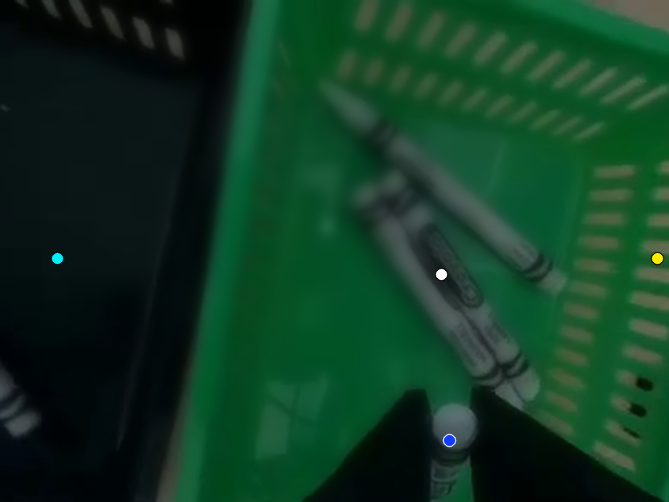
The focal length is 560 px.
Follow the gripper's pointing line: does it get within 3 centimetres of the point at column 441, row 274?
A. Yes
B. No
A

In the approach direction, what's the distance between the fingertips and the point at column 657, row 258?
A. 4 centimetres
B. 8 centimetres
A

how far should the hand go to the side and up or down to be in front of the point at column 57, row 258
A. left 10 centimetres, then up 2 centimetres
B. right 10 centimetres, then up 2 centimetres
A

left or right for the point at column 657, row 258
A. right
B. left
A

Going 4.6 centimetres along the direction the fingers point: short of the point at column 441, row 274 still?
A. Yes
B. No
A

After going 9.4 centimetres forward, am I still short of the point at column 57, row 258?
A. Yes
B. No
B

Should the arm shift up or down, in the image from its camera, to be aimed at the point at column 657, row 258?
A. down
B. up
B

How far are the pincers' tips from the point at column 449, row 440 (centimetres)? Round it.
2 centimetres.

